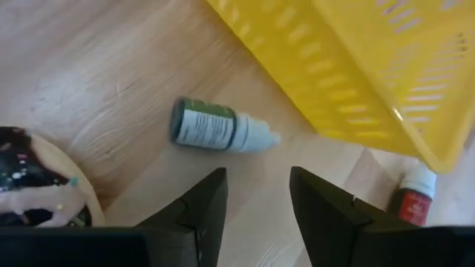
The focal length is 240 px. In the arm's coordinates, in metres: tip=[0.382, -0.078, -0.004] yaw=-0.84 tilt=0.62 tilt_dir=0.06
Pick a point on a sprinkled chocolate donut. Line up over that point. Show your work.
Sprinkled chocolate donut: at (33, 185)
Going straight down, the gripper lands at: (255, 177)
Offset right in the picture ≈ -0.077 m
Offset up in the picture ≈ 0.001 m
Picture right, in the arm's axes = (cos(yaw), sin(yaw)) = (cos(-0.84), sin(-0.84)) = (0.667, -0.745)
Picture up, in the arm's axes = (-sin(yaw), cos(yaw)) = (0.745, 0.667)
Move = offset right · picture right + offset up · picture up = -0.077 · (0.667, -0.745) + 0.001 · (0.745, 0.667) = (-0.051, 0.058) m
Target = tip + move = (0.382, -0.078) + (-0.051, 0.058) = (0.331, -0.020) m
Distance to move = √((-0.051)² + 0.058²) = 0.077 m
Lined up before the move (within 0.02 m)? 0.077 ≥ 0.02, so no
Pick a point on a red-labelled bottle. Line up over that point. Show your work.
Red-labelled bottle: at (412, 202)
Going straight down, the gripper lands at: (255, 177)
Offset right in the picture ≈ 0.098 m
Offset up in the picture ≈ -0.017 m
Picture right, in the arm's axes = (cos(yaw), sin(yaw)) = (cos(-0.84), sin(-0.84)) = (0.667, -0.745)
Picture up, in the arm's axes = (-sin(yaw), cos(yaw)) = (0.745, 0.667)
Move = offset right · picture right + offset up · picture up = 0.098 · (0.667, -0.745) + (-0.017) · (0.745, 0.667) = (0.053, -0.084) m
Target = tip + move = (0.382, -0.078) + (0.053, -0.084) = (0.435, -0.162) m
Distance to move = √(0.053² + (-0.084)²) = 0.099 m
Lined up before the move (within 0.02 m)? 0.099 ≥ 0.02, so no
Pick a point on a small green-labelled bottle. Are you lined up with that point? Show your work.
Small green-labelled bottle: at (221, 133)
Going straight down, the gripper lands at: (255, 177)
Offset right in the picture ≈ -0.022 m
Offset up in the picture ≈ 0.019 m
Picture right, in the arm's axes = (cos(yaw), sin(yaw)) = (cos(-0.84), sin(-0.84)) = (0.667, -0.745)
Picture up, in the arm's axes = (-sin(yaw), cos(yaw)) = (0.745, 0.667)
Move = offset right · picture right + offset up · picture up = -0.022 · (0.667, -0.745) + 0.019 · (0.745, 0.667) = (-0.001, 0.029) m
Target = tip + move = (0.382, -0.078) + (-0.001, 0.029) = (0.381, -0.049) m
Distance to move = √((-0.001)² + 0.029²) = 0.029 m
Lined up (within 0.02 m)? 0.029 ≥ 0.02, so no
